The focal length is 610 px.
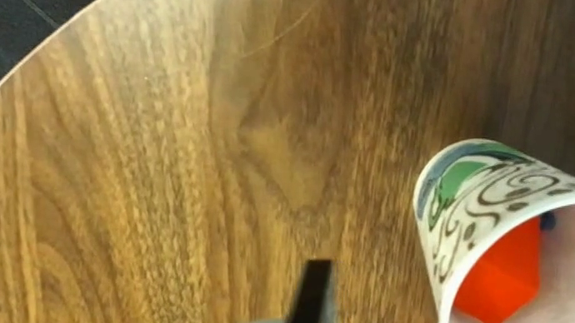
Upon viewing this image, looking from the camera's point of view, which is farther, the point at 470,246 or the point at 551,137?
the point at 551,137

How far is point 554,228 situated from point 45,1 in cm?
122.0

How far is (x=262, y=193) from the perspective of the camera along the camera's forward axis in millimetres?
293

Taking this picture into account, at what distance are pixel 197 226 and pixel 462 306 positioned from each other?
0.134m

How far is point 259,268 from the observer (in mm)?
305

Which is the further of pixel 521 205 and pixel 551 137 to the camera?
pixel 551 137

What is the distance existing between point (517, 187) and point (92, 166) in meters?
0.185

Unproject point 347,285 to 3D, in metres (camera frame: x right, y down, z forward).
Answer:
(0.030, 0.064, 0.308)

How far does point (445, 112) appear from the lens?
0.281 metres

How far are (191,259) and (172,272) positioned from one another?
0.038ft

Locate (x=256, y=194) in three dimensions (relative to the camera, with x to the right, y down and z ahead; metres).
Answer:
(-0.014, 0.016, 0.293)

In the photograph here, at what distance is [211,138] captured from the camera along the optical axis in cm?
28.4

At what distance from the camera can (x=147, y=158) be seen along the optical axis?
28.7 centimetres

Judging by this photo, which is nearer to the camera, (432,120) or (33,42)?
(432,120)

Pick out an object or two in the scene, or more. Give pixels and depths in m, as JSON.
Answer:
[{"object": "cup", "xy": [486, 191], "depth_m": 0.213}]

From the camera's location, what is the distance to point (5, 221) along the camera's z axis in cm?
29.6

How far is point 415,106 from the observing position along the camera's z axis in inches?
11.03

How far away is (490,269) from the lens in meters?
0.210
